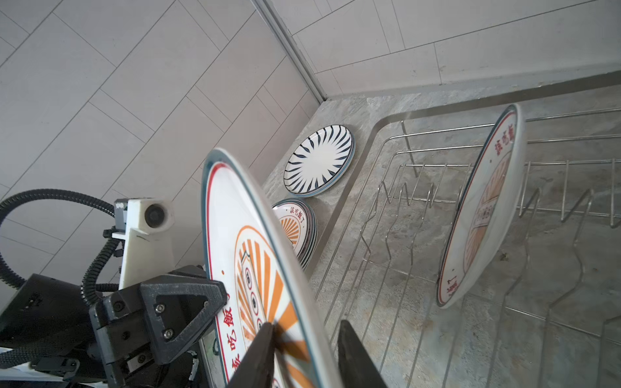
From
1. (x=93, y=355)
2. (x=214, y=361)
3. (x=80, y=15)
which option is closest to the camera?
(x=93, y=355)

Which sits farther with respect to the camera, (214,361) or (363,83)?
(363,83)

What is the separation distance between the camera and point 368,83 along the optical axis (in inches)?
25.40

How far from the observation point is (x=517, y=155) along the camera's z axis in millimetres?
150

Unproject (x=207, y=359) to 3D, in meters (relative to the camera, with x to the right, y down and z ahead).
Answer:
(-0.216, 0.326, 0.435)

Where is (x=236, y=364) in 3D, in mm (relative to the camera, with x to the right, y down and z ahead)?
(-57, 121, 158)

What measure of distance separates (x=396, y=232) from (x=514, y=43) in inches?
13.51

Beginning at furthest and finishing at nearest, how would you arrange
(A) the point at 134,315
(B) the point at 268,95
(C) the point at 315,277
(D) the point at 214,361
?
(B) the point at 268,95 → (D) the point at 214,361 → (C) the point at 315,277 → (A) the point at 134,315

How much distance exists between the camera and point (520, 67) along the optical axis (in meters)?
0.407

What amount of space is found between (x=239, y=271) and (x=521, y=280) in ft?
0.981

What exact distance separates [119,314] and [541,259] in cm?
41.2

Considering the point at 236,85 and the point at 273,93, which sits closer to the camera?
the point at 236,85

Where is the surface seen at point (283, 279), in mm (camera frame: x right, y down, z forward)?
(-8, 24, 65)

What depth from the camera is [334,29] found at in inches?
22.96

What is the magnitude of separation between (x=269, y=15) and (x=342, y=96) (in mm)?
298

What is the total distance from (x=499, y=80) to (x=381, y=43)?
0.807ft

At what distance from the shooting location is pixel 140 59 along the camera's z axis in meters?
0.531

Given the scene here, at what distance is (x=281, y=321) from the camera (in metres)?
0.085

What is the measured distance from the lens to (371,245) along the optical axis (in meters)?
0.372

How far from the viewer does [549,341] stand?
21.2 centimetres

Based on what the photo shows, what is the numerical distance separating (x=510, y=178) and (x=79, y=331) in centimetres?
39.2

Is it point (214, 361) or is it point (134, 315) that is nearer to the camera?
point (134, 315)

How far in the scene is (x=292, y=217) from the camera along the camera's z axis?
0.488 metres
